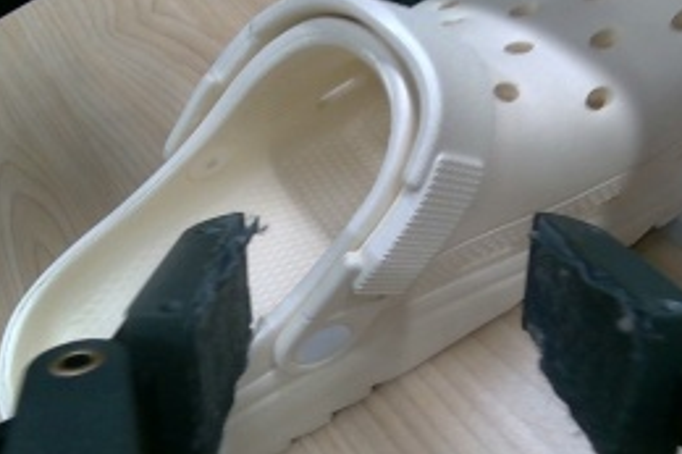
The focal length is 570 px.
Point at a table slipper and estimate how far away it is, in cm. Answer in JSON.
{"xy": [410, 179], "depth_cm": 13.2}
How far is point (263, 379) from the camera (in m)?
0.16
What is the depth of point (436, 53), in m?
0.14
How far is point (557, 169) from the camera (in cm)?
14.9
